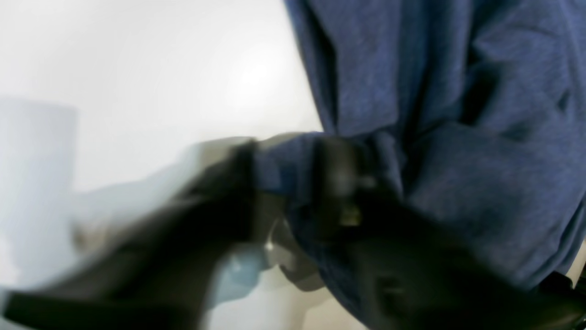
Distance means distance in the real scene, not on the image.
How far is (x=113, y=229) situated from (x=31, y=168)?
34 millimetres

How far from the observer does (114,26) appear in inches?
3.32

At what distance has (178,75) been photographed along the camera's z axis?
0.095 meters

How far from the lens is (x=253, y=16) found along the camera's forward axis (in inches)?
3.92

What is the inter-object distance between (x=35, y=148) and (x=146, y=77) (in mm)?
44

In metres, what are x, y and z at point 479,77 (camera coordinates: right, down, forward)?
(0.105, -0.052, 0.143)

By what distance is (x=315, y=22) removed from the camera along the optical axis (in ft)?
0.347

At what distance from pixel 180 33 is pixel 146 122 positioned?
0.035 m

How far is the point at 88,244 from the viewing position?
0.096 metres

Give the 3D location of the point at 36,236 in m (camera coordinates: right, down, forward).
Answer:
(-0.096, 0.025, 0.089)

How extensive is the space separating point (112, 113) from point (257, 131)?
0.054 meters

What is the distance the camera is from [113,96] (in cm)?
8.8

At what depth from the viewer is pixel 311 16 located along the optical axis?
10.6 cm

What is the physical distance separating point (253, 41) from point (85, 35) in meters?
0.057

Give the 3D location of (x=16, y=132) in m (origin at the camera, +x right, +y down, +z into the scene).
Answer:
(-0.094, -0.012, 0.081)

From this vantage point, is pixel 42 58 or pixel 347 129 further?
pixel 347 129

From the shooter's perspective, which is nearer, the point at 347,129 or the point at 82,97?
the point at 82,97

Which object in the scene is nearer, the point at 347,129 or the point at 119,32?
the point at 119,32

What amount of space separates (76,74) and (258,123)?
0.065m

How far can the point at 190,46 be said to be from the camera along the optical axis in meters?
0.094

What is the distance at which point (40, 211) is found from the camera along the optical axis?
0.288 ft
